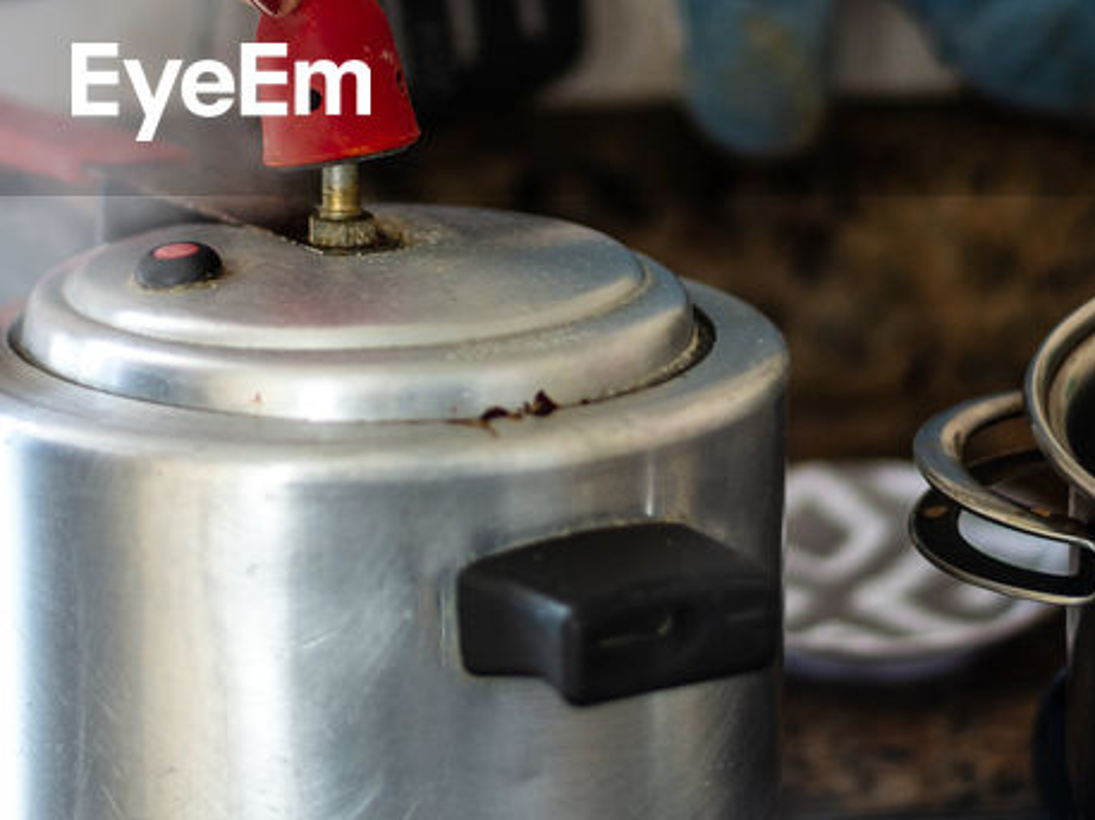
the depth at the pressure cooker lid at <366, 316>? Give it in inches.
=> I'd say 42.9 inches.
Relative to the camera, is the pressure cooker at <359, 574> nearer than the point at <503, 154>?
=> yes
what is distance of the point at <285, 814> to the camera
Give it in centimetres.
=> Depth: 107.5 centimetres.
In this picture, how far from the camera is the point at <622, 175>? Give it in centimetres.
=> Looks like 162.4 centimetres.
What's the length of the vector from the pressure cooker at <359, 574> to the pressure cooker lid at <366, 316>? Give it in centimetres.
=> About 7.0 centimetres apart.
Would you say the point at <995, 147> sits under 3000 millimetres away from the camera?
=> yes
